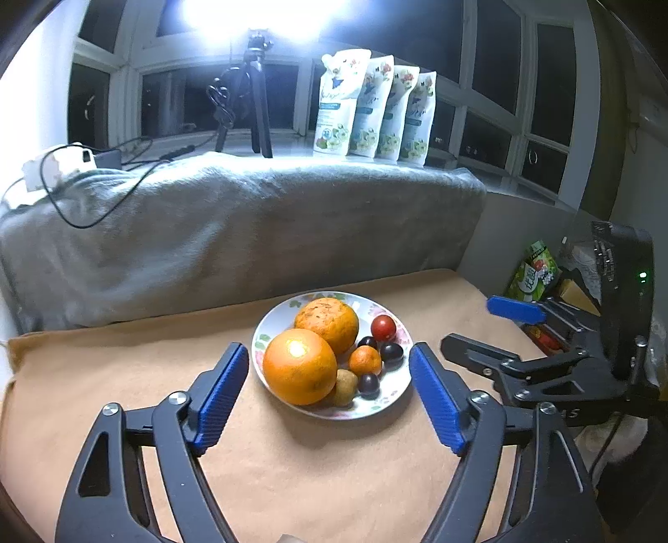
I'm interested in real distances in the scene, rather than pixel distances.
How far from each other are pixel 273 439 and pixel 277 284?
0.190 meters

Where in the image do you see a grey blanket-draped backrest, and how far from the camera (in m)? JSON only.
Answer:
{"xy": [250, 233], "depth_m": 0.270}

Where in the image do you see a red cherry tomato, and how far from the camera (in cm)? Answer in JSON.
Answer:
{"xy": [383, 327], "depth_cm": 28.2}

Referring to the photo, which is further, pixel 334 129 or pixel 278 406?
pixel 334 129

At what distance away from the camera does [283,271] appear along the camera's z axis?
1.051 ft

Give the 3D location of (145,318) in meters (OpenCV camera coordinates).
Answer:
(-0.238, 0.053, 0.269)

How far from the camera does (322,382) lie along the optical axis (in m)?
0.188

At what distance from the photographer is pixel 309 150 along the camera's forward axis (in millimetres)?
502

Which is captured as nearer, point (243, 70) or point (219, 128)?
point (243, 70)

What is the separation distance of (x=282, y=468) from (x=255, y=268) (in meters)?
0.219

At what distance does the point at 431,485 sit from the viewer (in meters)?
0.163

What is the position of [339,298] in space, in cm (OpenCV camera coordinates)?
(1.4, 2.7, 34.0)

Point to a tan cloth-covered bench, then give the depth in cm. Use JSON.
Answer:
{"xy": [125, 376], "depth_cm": 21.3}

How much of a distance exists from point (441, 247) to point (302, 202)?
0.896 ft

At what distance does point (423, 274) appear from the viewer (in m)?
0.436

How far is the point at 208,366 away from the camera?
0.255 meters

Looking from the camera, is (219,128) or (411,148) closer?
(219,128)

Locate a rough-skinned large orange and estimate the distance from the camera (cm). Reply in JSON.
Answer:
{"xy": [327, 319], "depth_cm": 25.8}

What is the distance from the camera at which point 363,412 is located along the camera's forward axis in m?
0.207

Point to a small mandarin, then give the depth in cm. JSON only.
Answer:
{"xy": [365, 360], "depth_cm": 25.2}

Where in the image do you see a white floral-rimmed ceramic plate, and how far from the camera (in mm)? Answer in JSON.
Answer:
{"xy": [397, 388], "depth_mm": 232}

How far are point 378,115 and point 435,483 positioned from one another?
0.561 meters

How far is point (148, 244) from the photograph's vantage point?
23.0 centimetres
